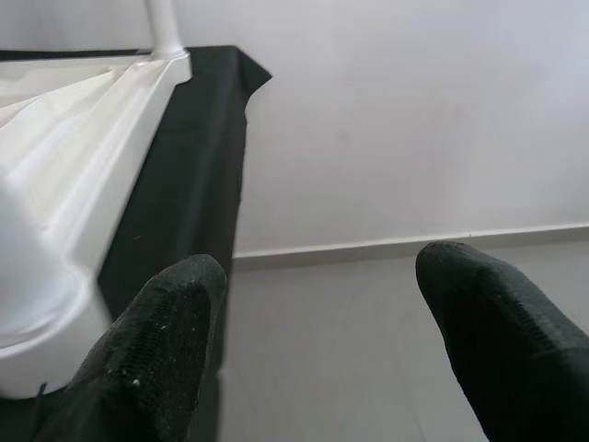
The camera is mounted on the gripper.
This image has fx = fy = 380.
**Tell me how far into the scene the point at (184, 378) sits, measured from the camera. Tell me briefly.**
That's 7.2 cm.

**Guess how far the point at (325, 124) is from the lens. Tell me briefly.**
Its depth is about 87.6 cm.

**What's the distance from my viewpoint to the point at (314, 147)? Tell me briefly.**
90.7 cm or so.

